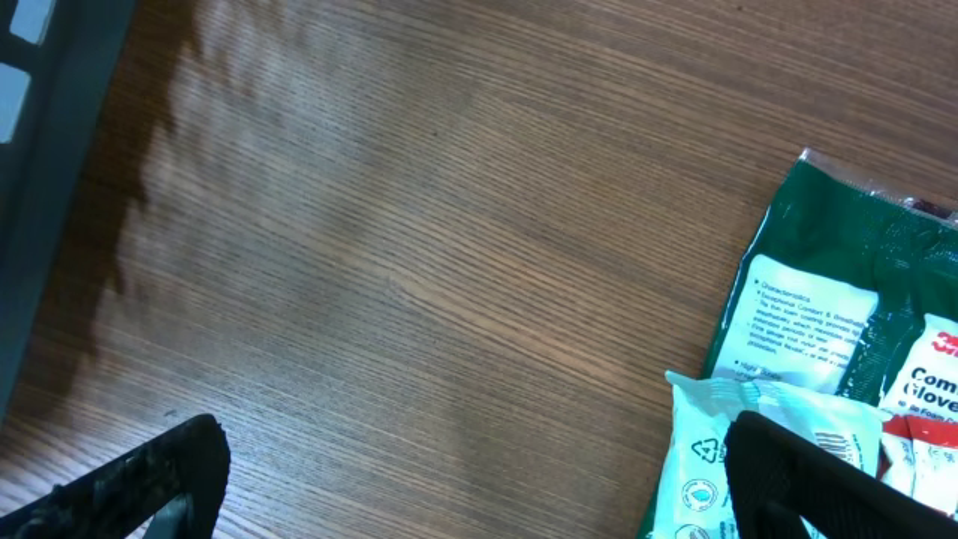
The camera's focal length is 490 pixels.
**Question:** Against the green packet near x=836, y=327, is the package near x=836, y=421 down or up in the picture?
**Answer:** down

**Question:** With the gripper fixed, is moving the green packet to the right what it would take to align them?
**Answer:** no

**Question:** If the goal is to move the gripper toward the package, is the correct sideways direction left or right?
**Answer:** right

